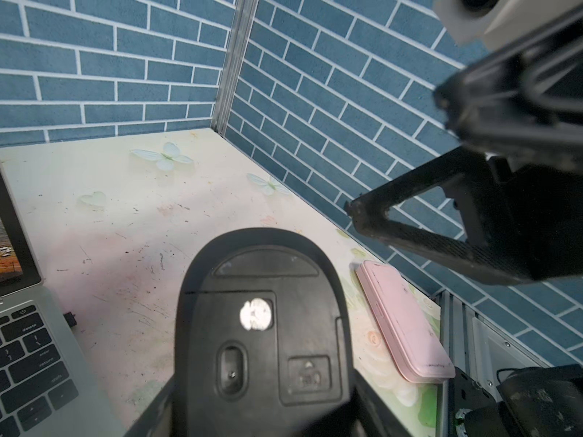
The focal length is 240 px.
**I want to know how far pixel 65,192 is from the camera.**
Approximately 317 mm.

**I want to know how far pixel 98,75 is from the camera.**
Approximately 411 mm.

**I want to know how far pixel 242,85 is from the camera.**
Approximately 665 mm.

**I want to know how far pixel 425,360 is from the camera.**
Approximately 367 mm.

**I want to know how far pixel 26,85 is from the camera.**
Approximately 334 mm.

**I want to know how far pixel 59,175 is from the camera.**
Approximately 333 mm.

